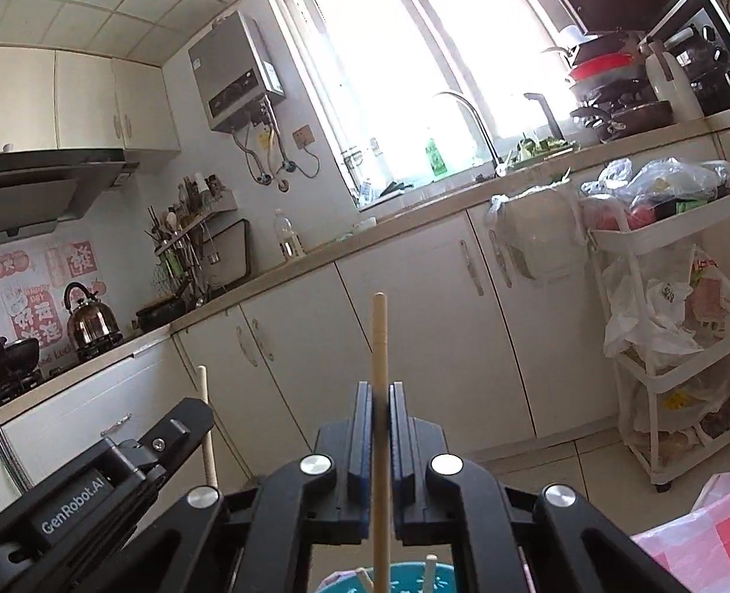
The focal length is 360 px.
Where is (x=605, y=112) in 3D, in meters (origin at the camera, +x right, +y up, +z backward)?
(0.581, 0.460, -0.657)

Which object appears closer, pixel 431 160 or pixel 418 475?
pixel 418 475

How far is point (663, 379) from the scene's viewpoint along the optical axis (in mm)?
499

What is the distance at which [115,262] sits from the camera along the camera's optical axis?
62.36 inches

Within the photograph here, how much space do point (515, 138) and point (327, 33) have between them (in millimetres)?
1040

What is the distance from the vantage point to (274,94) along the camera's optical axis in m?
1.372

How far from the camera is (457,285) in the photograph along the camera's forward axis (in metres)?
0.878

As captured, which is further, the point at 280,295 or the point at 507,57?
the point at 507,57

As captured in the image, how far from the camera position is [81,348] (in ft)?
3.625

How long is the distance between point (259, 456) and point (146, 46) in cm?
219.1

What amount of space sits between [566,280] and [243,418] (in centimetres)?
117.0

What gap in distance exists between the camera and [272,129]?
56.61 inches

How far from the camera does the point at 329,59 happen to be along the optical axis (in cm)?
144.5

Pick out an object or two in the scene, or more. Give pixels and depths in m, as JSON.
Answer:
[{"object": "kettle", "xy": [91, 316], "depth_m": 1.153}, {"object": "white tiered cart", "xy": [673, 337], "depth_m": 0.498}, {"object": "sink tap", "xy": [487, 139], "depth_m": 1.111}]

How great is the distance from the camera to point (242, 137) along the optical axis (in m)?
1.531

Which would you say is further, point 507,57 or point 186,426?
point 507,57

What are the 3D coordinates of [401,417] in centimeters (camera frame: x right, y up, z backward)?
(1.0, -3.5, -9.9)

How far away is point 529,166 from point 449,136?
683 mm
